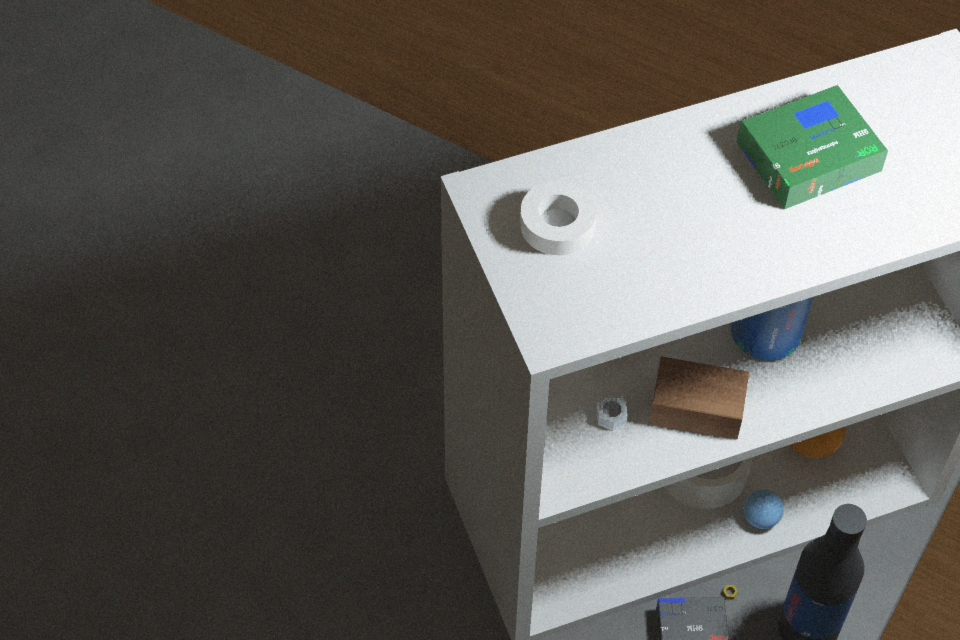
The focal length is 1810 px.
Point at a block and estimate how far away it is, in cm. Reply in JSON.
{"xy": [699, 397], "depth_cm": 159.7}
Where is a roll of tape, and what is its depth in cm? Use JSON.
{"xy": [555, 235], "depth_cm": 141.1}
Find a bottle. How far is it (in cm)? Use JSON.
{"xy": [825, 580], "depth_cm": 165.9}
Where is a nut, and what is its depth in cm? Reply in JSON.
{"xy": [614, 405], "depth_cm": 162.6}
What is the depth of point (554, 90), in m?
3.092
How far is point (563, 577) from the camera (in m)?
1.809
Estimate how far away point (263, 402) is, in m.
1.937
